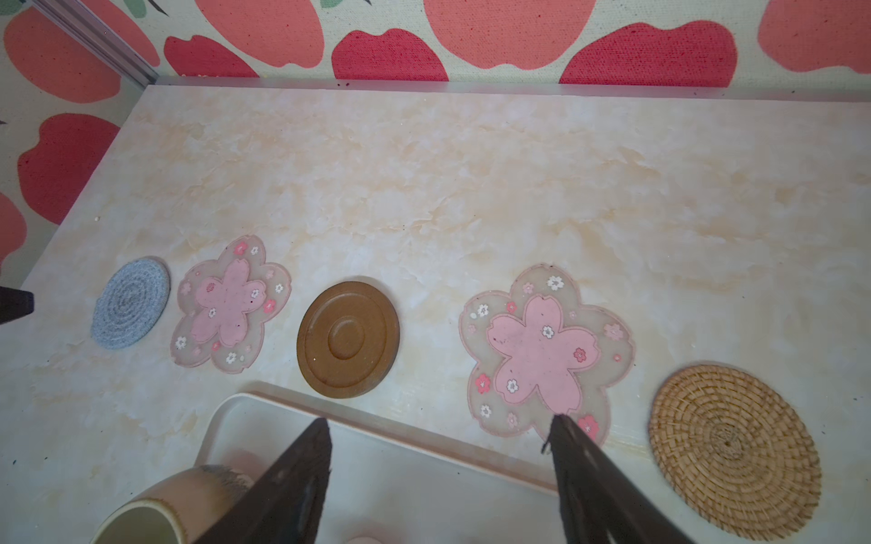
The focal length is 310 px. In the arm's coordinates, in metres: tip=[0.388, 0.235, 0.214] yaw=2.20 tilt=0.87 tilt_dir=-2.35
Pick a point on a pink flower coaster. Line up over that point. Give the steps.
Pink flower coaster: at (551, 348)
Spot straight below the gripper: (479, 407)
Offset right in the picture ≈ 0.069 m
Offset up in the picture ≈ 0.046 m
Picture right, in the arm's axes = (cos(yaw), sin(yaw)) = (cos(2.20), sin(2.20)) = (-0.589, 0.808)
Picture up, in the arm's axes = (-sin(yaw), cos(yaw)) = (-0.808, -0.589)
Move = offset right × picture right + offset up × picture up = 0.069 × (-0.589, 0.808) + 0.046 × (-0.808, -0.589) = (-0.078, 0.029) m
New position = tip + move = (0.388, 0.235) + (-0.078, 0.029) = (0.310, 0.264) m
Length of the move = √((-0.078)² + 0.029²) = 0.083 m
Lined up to begin with (within 0.02 m)? 0.083 ≥ 0.02, so no
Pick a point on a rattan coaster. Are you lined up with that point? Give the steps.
Rattan coaster: at (730, 439)
Spot straight below the gripper: (479, 407)
Offset right in the picture ≈ 0.190 m
Offset up in the picture ≈ -0.022 m
Picture right, in the arm's axes = (cos(yaw), sin(yaw)) = (cos(2.20), sin(2.20)) = (-0.589, 0.808)
Picture up, in the arm's axes = (-sin(yaw), cos(yaw)) = (-0.808, -0.589)
Move = offset right × picture right + offset up × picture up = 0.190 × (-0.589, 0.808) + (-0.022) × (-0.808, -0.589) = (-0.094, 0.166) m
New position = tip + move = (0.388, 0.235) + (-0.094, 0.166) = (0.294, 0.401) m
Length of the move = √((-0.094)² + 0.166²) = 0.191 m
Lined up (within 0.02 m)? 0.191 ≥ 0.02, so no
